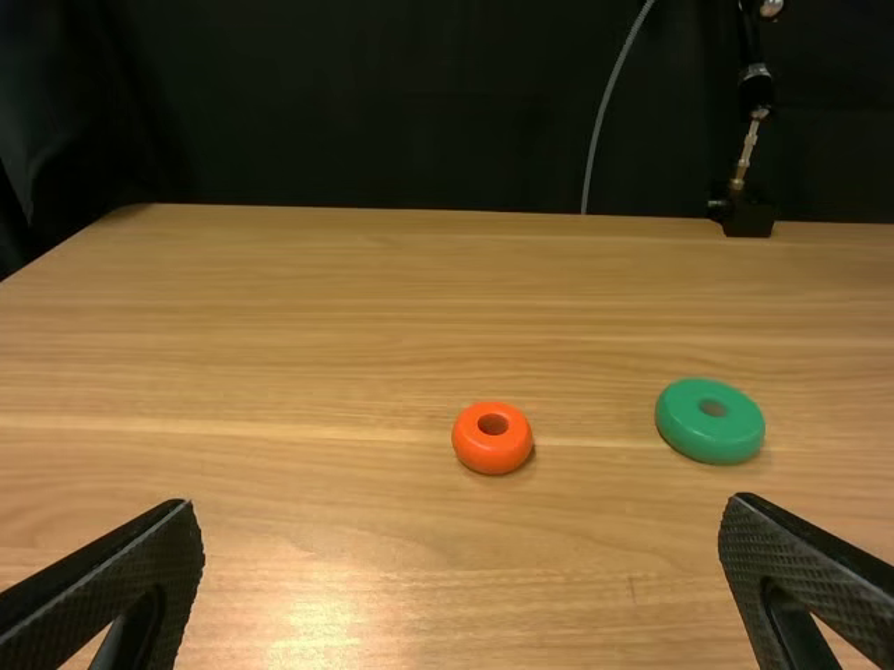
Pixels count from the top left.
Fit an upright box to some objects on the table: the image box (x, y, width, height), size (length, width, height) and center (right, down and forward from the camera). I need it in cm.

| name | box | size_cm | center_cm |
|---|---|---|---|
| orange ring | [453, 402, 79, 73] | [3.9, 3.7, 2.0] | [2.4, 5.9, 29.6] |

